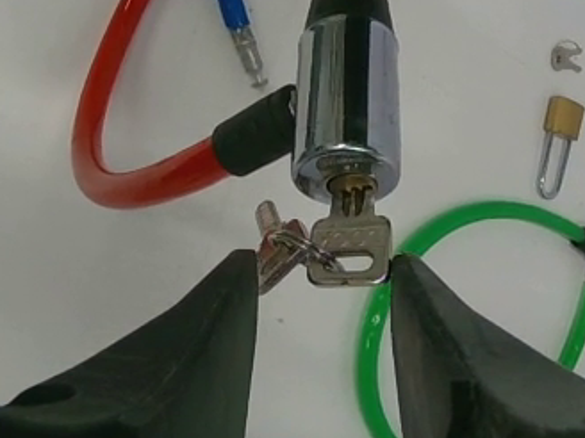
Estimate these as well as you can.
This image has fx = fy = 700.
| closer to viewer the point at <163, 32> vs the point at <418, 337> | The point at <418, 337>. |
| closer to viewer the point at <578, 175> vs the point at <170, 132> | The point at <170, 132>. |
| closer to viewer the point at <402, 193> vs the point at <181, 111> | The point at <181, 111>. |
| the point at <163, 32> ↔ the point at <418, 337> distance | 282 mm. |
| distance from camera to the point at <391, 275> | 144 mm. |
